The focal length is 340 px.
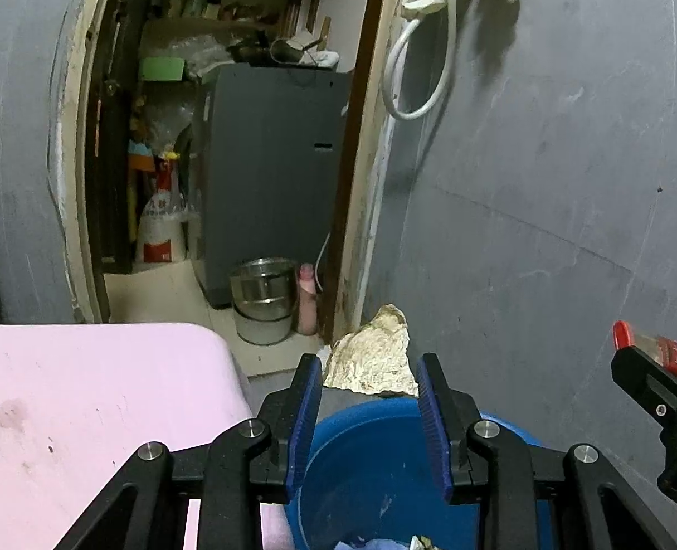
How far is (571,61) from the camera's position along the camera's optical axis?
0.418 m

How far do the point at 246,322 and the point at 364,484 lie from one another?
74.5 cm

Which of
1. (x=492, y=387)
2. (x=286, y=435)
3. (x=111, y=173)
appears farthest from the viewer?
(x=111, y=173)

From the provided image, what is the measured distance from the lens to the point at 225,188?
1.026m

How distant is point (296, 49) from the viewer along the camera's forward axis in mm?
1130

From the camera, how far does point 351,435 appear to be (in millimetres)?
321

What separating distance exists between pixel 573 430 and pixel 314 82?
120.3cm

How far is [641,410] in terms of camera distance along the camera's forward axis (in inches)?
14.16

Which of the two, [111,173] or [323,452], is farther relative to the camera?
[111,173]

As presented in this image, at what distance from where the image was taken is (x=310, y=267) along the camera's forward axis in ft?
3.618

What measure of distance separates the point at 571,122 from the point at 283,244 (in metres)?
0.974

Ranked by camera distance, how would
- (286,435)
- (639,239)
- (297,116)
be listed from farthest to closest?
(297,116) > (639,239) > (286,435)

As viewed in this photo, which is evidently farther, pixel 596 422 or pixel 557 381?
pixel 557 381

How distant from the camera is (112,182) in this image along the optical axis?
1167 mm

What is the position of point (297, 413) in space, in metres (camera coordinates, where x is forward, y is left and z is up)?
(0.084, 0.011, -0.036)

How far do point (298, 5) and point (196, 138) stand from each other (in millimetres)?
1091

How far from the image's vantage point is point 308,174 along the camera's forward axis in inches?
45.31

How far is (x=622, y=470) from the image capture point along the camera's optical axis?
14.57 inches

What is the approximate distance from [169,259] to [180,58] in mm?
1040

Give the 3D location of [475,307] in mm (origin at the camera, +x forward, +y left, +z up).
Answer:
(713, -301, -73)

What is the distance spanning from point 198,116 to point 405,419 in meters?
1.240

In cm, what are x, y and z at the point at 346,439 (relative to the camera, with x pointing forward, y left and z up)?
(31.8, -0.6, -16.6)
